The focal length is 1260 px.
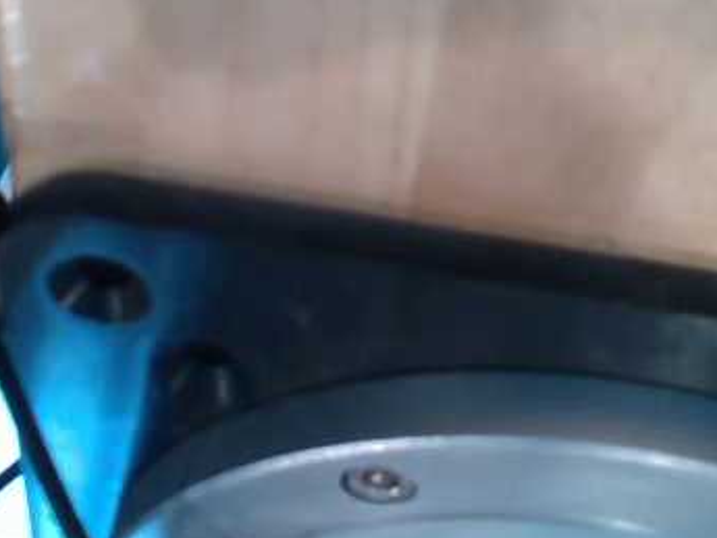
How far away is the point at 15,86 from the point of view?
13.0 centimetres

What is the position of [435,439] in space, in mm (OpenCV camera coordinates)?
(8, 18, 135)

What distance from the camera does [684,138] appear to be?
125 millimetres

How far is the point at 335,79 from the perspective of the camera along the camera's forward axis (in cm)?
12.4

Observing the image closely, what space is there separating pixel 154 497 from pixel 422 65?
6.3 centimetres

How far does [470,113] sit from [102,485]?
0.074 meters

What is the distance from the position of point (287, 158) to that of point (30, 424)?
4.7cm

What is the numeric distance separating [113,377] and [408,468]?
0.041 meters

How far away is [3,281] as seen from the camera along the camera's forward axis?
14.7 centimetres

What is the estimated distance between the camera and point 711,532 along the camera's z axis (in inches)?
5.63

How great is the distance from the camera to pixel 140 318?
0.149m

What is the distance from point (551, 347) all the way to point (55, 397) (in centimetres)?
6.5

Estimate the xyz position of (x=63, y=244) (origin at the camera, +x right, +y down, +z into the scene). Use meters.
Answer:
(-0.033, -0.003, 0.140)

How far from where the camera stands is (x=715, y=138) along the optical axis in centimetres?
12.4

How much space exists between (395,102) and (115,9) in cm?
2.9

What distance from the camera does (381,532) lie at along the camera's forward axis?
5.69 inches

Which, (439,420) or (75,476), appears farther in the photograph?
(75,476)

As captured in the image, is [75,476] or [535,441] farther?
[75,476]

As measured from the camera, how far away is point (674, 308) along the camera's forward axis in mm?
137

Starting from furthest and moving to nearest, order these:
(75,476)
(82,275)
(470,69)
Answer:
(75,476), (82,275), (470,69)

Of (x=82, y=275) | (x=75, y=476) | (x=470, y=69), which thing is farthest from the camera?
(x=75, y=476)

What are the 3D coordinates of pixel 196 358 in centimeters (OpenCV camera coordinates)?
(-2.0, 1.1, 15.4)

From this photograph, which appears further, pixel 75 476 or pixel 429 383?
pixel 75 476
